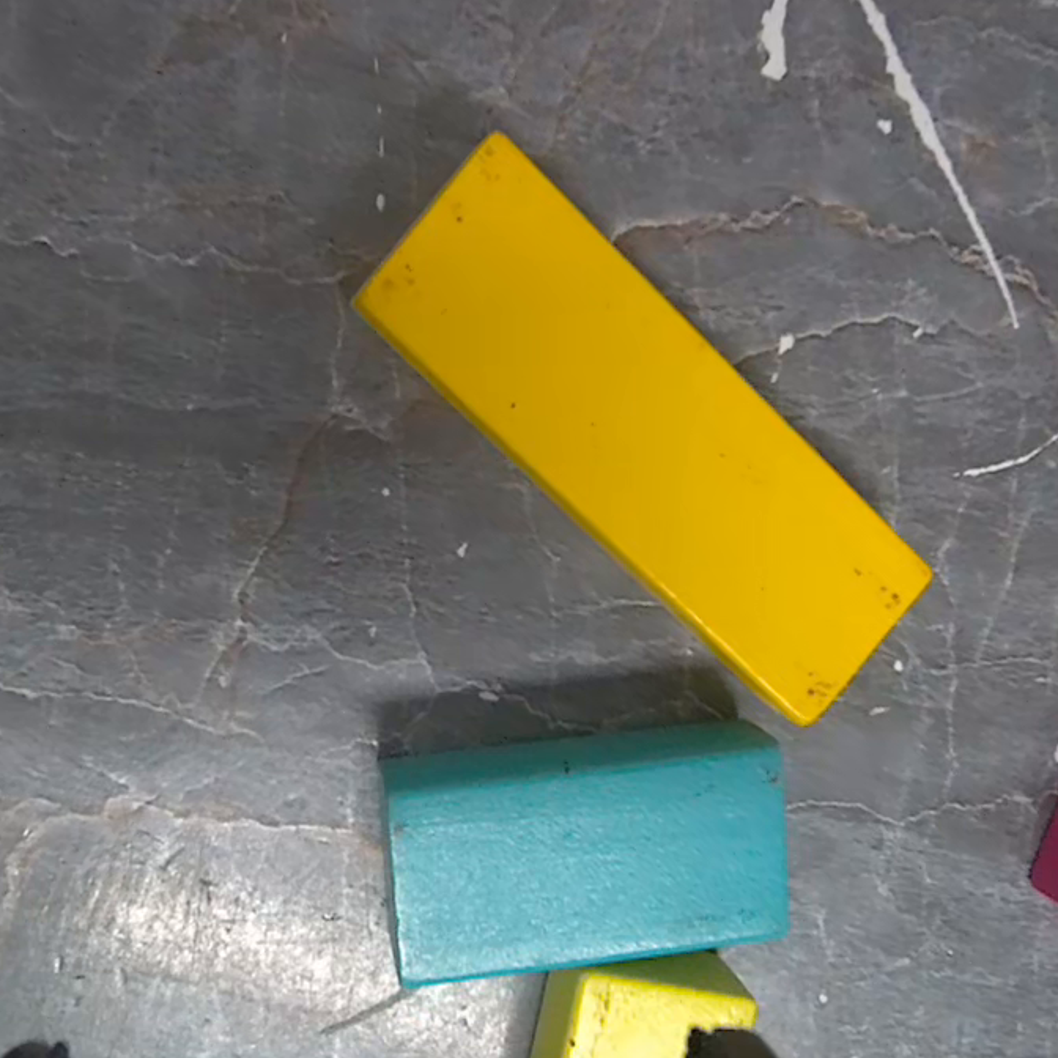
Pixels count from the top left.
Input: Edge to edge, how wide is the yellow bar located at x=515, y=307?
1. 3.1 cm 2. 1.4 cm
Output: 1
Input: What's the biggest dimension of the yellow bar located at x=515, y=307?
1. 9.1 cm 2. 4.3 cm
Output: 1
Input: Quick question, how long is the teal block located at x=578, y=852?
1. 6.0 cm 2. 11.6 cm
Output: 1
